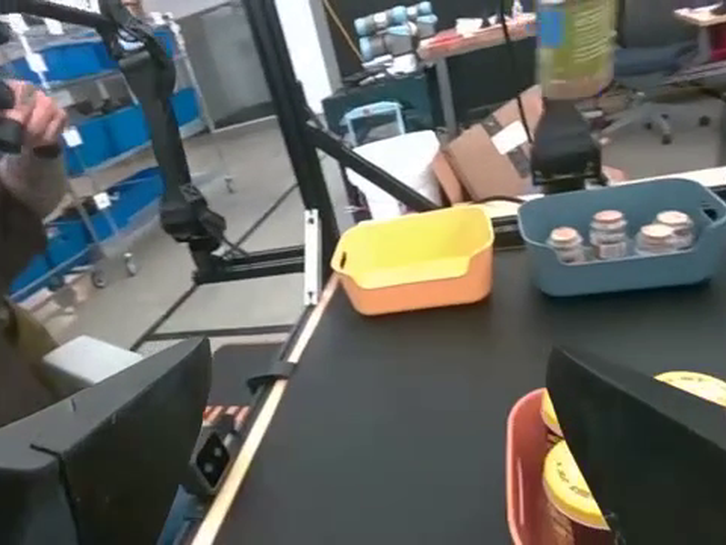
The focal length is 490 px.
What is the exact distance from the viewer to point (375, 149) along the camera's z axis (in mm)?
2513

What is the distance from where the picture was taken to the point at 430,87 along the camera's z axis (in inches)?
105.03

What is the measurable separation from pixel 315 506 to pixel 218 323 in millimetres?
2266

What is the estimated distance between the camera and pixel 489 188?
97.76 inches

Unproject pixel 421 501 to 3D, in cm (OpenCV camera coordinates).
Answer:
(4.6, 18.4, 39.3)

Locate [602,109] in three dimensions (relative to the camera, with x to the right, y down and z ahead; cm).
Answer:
(170.8, -116.3, 357.4)

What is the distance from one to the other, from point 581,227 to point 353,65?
4.018 metres

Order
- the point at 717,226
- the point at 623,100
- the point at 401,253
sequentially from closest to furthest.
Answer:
the point at 717,226 → the point at 401,253 → the point at 623,100

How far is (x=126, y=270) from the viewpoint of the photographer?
11.770 ft

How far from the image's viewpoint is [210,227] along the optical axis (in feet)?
2.743

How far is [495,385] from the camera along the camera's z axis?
1.606ft

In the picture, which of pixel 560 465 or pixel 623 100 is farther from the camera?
pixel 623 100

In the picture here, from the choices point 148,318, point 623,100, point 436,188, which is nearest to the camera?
point 436,188

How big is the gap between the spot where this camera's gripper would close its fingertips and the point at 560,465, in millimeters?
206

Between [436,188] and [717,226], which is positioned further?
[436,188]

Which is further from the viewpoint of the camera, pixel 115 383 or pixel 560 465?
pixel 560 465

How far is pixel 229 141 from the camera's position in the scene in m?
5.574

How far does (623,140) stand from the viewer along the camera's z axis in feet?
11.073

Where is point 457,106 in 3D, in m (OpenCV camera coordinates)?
(0.528, -0.934, 2.788)

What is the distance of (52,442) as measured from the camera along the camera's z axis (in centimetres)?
5.8

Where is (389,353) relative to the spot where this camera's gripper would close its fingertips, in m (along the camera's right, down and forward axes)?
(0.025, 0.076, 0.465)

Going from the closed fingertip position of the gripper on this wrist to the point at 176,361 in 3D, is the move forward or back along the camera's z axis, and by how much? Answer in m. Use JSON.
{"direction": "back", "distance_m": 0.021}

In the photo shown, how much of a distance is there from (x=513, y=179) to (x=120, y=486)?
2.564 meters

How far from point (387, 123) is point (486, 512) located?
2.526 metres

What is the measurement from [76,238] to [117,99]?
3.868 ft

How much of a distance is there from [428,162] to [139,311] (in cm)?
191.8

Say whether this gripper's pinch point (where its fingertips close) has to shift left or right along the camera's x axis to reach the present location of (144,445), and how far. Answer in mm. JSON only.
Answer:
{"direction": "left", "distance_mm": 39}
